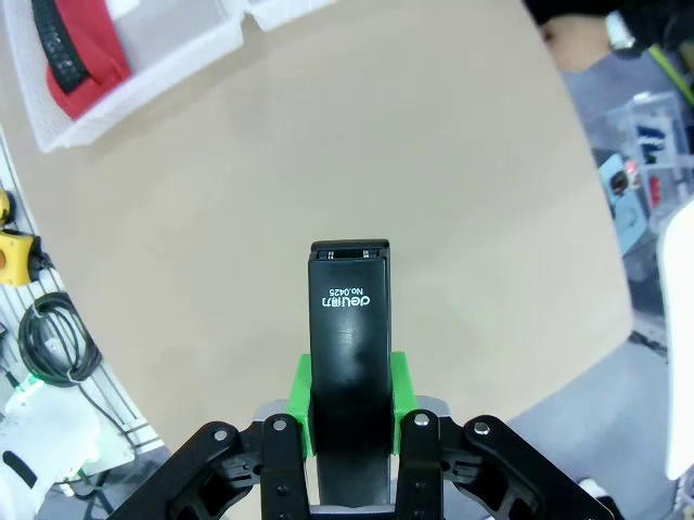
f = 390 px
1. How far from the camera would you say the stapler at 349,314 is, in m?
Somewhere near 0.124 m.
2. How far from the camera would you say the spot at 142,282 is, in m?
Somewhere near 0.368 m.
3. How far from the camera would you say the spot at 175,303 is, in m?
Somewhere near 0.375 m.
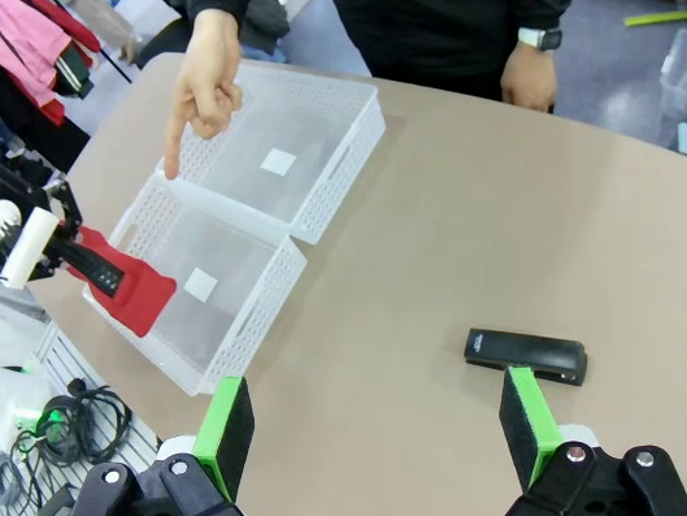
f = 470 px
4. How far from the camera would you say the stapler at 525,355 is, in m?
Somewhere near 0.394 m.
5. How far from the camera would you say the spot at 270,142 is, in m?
Somewhere near 0.697 m.
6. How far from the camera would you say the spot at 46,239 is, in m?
Somewhere near 0.364 m.
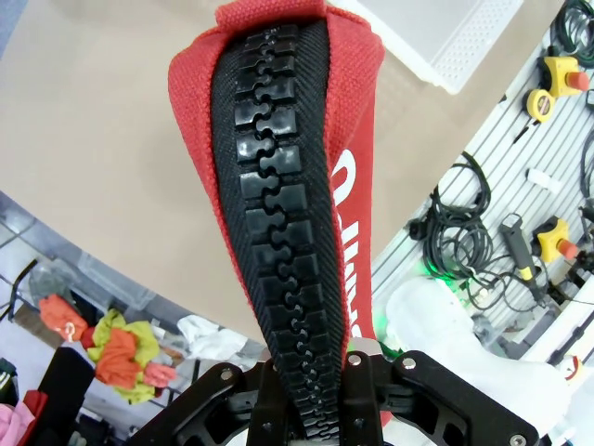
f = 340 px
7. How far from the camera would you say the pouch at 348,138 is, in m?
Somewhere near 0.080 m.
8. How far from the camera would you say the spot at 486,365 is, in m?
Somewhere near 0.431 m.
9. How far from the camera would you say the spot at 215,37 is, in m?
Somewhere near 0.079 m.
